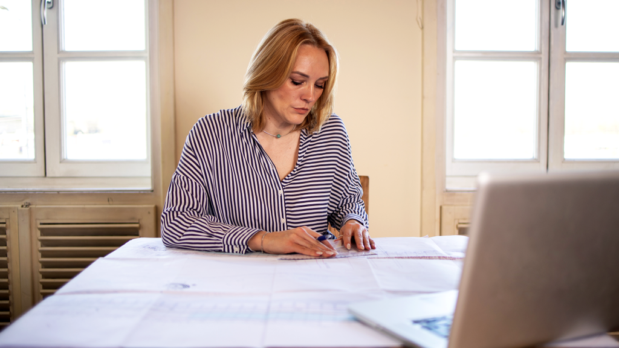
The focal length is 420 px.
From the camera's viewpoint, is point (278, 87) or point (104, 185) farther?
point (104, 185)

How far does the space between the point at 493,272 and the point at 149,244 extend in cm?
99

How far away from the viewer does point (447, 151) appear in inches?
94.3

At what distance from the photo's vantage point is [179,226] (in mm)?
1163

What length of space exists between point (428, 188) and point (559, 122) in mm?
847

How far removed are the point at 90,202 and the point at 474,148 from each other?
212 cm

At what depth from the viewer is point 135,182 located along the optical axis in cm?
234

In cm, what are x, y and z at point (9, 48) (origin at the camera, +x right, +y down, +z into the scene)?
(-161, -68, 227)

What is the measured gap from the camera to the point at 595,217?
1.69 ft

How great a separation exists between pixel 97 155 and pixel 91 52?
55cm

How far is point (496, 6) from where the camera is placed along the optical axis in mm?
2393

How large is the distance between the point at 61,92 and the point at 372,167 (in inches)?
67.4

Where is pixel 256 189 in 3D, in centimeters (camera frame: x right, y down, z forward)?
(-17, 5, 136)

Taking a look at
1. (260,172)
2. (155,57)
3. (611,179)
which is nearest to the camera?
(611,179)

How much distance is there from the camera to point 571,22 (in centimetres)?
235

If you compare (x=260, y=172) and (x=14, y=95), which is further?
(x=14, y=95)

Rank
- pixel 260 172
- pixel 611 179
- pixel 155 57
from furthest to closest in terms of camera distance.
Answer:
pixel 155 57 > pixel 260 172 > pixel 611 179

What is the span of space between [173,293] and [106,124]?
1841mm

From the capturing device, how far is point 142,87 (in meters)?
2.32

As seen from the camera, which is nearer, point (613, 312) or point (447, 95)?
point (613, 312)

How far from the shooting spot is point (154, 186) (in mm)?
2193

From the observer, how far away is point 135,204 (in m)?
2.19

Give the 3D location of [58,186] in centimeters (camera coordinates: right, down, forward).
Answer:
(-136, 7, 230)
